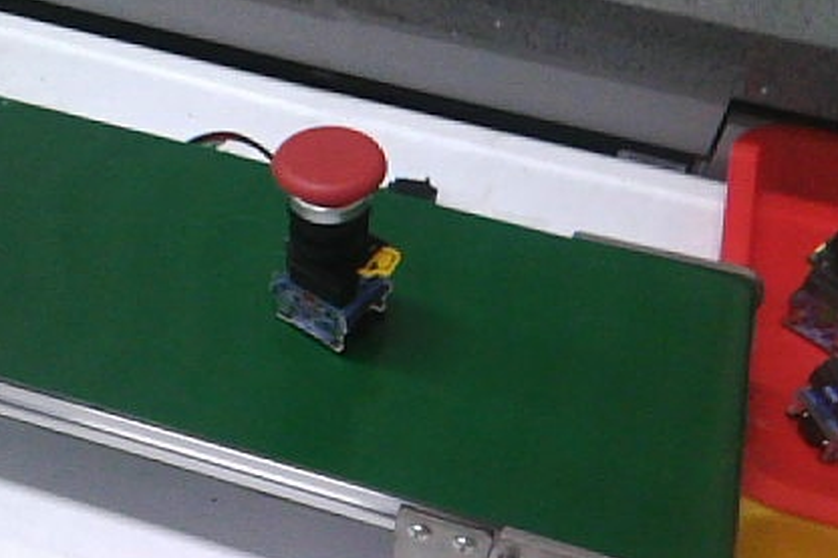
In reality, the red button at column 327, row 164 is 3.7 centimetres wide.
